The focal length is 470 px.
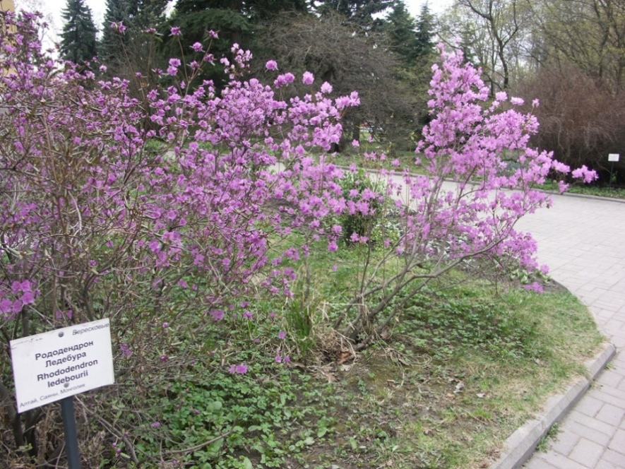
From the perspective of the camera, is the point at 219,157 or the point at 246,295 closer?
the point at 246,295

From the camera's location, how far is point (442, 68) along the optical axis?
412cm

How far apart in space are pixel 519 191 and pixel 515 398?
5.44ft

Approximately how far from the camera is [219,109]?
3.96 meters

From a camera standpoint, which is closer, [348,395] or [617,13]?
[348,395]

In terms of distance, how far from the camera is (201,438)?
8.73ft

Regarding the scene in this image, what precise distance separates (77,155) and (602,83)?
66.2 ft

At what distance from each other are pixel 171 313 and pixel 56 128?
4.80ft

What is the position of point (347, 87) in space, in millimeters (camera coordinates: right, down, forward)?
(1400, -5958, 19109)

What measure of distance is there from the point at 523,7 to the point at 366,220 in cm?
2127

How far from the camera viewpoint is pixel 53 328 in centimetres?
201

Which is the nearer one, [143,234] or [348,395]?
[143,234]

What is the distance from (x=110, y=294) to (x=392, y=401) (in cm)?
204

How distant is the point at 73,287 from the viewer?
2062mm

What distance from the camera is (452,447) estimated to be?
9.36 ft

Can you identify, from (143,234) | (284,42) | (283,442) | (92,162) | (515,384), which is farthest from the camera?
(284,42)

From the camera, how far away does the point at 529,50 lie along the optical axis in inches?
1022

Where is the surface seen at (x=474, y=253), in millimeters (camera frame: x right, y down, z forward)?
(1339, 154, 3895)

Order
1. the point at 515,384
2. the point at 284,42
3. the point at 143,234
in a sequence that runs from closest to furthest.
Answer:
the point at 143,234, the point at 515,384, the point at 284,42

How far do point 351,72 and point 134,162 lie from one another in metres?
17.5

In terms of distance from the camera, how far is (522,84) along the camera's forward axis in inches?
725

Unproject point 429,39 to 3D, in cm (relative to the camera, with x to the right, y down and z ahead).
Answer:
(751, -1259, 3045)

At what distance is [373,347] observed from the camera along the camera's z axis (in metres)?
3.96
